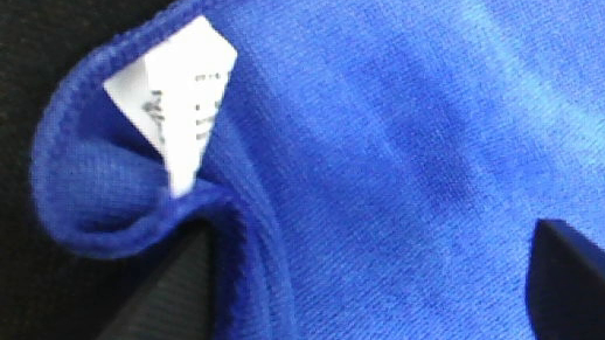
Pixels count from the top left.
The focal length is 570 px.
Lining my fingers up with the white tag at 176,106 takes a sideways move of 37 mm left.
